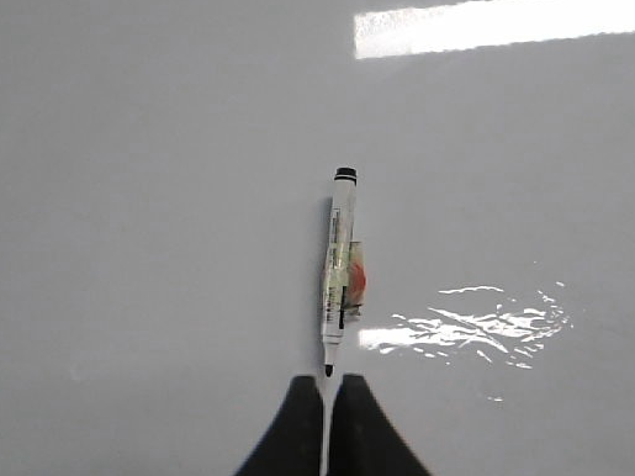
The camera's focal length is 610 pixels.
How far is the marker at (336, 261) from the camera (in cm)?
40.0
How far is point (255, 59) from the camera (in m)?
0.446
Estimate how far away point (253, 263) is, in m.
0.418
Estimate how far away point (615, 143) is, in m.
0.438
